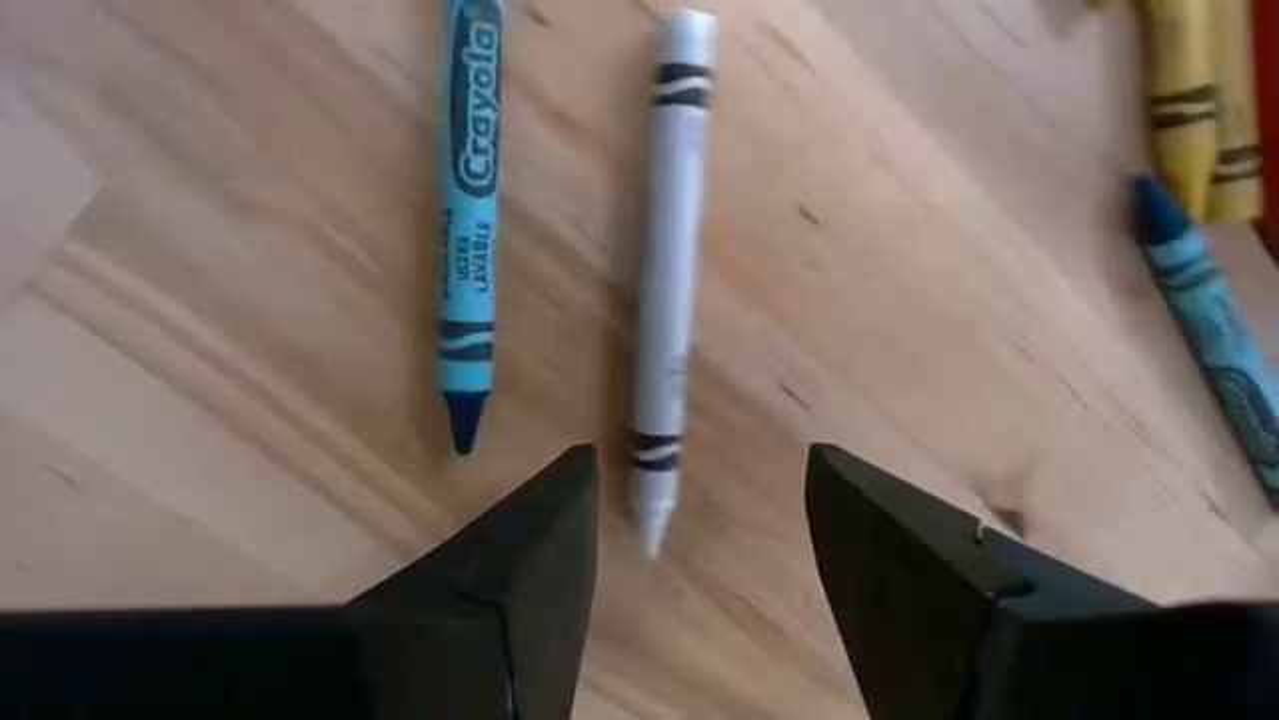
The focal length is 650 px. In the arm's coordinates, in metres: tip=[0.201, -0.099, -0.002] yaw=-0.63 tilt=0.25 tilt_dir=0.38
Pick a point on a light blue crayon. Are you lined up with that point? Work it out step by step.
Light blue crayon: at (472, 99)
Spot straight below the gripper: (698, 444)
Error right in the picture ≈ -0.039 m
Error up in the picture ≈ 0.060 m
Picture right, in the arm's axes = (cos(yaw), sin(yaw)) = (cos(-0.63), sin(-0.63)) = (0.808, -0.589)
Picture up, in the arm's axes = (-sin(yaw), cos(yaw)) = (0.589, 0.808)
Move = error right × picture right + error up × picture up = -0.039 × (0.808, -0.589) + 0.060 × (0.589, 0.808) = (0.004, 0.071) m
Target = tip + move = (0.201, -0.099) + (0.004, 0.071) = (0.205, -0.028) m
Distance to move = √(0.004² + 0.071²) = 0.071 m
Lined up (within 0.02 m)? 0.071 ≥ 0.02, so no
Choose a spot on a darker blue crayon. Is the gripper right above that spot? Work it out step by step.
Darker blue crayon: at (1192, 281)
Spot straight below the gripper: (698, 444)
Error right in the picture ≈ 0.101 m
Error up in the picture ≈ 0.031 m
Picture right, in the arm's axes = (cos(yaw), sin(yaw)) = (cos(-0.63), sin(-0.63)) = (0.808, -0.589)
Picture up, in the arm's axes = (-sin(yaw), cos(yaw)) = (0.589, 0.808)
Move = error right × picture right + error up × picture up = 0.101 × (0.808, -0.589) + 0.031 × (0.589, 0.808) = (0.100, -0.034) m
Target = tip + move = (0.201, -0.099) + (0.100, -0.034) = (0.301, -0.133) m
Distance to move = √(0.100² + (-0.034)²) = 0.106 m
Lined up (within 0.02 m)? 0.106 ≥ 0.02, so no
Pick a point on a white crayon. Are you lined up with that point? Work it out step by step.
White crayon: at (682, 83)
Spot straight below the gripper: (698, 444)
Error right in the picture ≈ -0.005 m
Error up in the picture ≈ 0.064 m
Picture right, in the arm's axes = (cos(yaw), sin(yaw)) = (cos(-0.63), sin(-0.63)) = (0.808, -0.589)
Picture up, in the arm's axes = (-sin(yaw), cos(yaw)) = (0.589, 0.808)
Move = error right × picture right + error up × picture up = -0.005 × (0.808, -0.589) + 0.064 × (0.589, 0.808) = (0.034, 0.055) m
Target = tip + move = (0.201, -0.099) + (0.034, 0.055) = (0.235, -0.044) m
Distance to move = √(0.034² + 0.055²) = 0.065 m
Lined up (within 0.02 m)? 0.065 ≥ 0.02, so no
